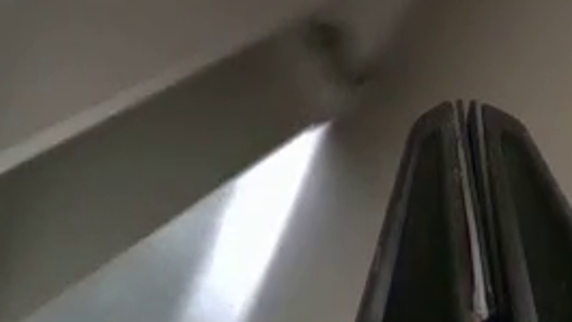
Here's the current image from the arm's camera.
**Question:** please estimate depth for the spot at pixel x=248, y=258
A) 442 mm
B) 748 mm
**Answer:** B) 748 mm

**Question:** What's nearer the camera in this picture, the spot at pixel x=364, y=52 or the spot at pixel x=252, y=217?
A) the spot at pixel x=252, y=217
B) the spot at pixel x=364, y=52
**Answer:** B) the spot at pixel x=364, y=52

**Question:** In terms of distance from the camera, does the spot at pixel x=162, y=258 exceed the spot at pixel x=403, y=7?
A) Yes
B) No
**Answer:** A) Yes

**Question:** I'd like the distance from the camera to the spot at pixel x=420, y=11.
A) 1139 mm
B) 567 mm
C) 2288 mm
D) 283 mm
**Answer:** B) 567 mm

